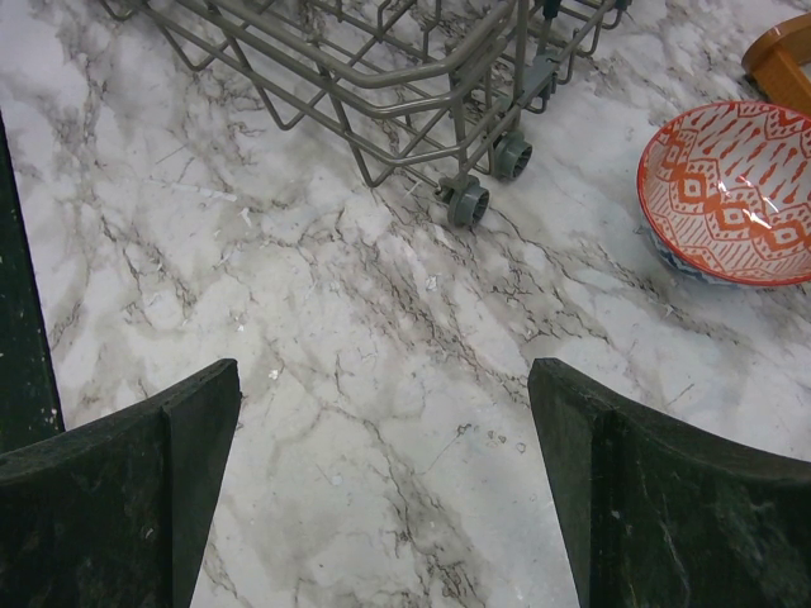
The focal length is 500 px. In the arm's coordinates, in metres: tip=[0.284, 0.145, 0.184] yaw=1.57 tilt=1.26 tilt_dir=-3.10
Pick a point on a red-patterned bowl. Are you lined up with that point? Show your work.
Red-patterned bowl: at (725, 170)
Spot straight below the gripper: (432, 438)
Error right in the image ≈ 0.197 m
Error up in the image ≈ 0.158 m
Image right, in the arm's axes = (cos(yaw), sin(yaw)) = (cos(1.57), sin(1.57)) = (0.001, 1.000)
Image up, in the arm's axes = (-sin(yaw), cos(yaw)) = (-1.000, 0.001)
Move = error right × image right + error up × image up = 0.197 × (0.001, 1.000) + 0.158 × (-1.000, 0.001) = (-0.158, 0.197) m
Goal = tip + move = (0.284, 0.145) + (-0.158, 0.197) = (0.126, 0.342) m
Distance to move = √((-0.158)² + 0.197²) = 0.253 m
Lined up (within 0.02 m)? 0.253 ≥ 0.02, so no
